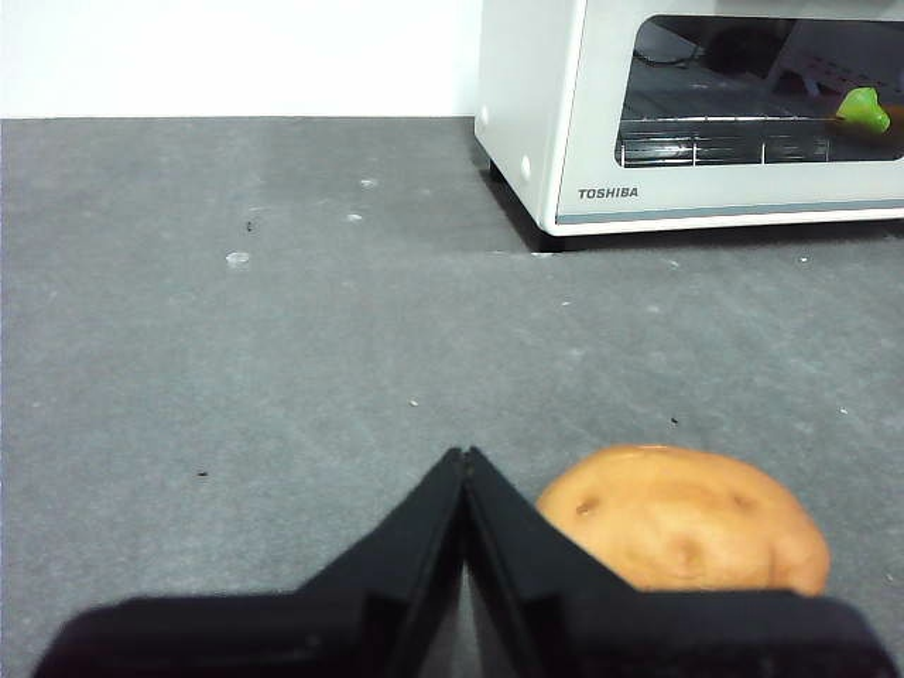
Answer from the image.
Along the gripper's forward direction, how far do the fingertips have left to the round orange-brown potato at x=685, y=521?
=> 5.4 cm more.
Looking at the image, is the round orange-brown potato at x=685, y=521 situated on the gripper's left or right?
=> Right for the round orange-brown potato at x=685, y=521.
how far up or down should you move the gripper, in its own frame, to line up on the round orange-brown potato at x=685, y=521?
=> Move 4.5 cm down.
